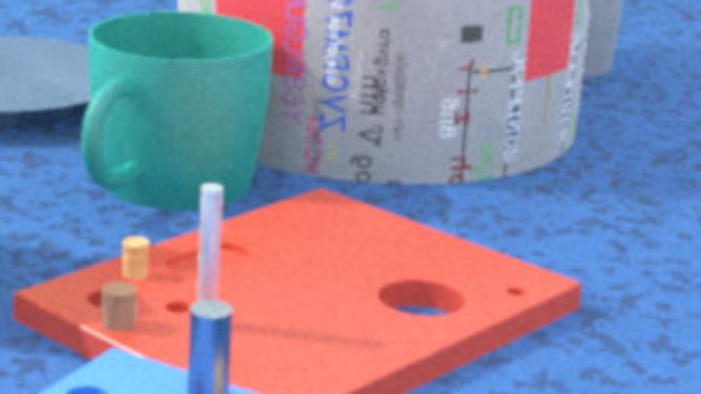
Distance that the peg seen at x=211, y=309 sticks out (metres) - 0.05 metres
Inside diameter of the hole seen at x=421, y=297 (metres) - 0.04 metres
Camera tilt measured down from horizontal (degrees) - 21°
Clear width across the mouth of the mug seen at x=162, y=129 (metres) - 0.09 metres
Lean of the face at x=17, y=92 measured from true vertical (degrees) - 90°
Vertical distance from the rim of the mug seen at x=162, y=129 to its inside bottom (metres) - 0.08 metres
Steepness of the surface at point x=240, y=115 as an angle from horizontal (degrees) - 86°
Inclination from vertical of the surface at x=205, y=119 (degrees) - 4°
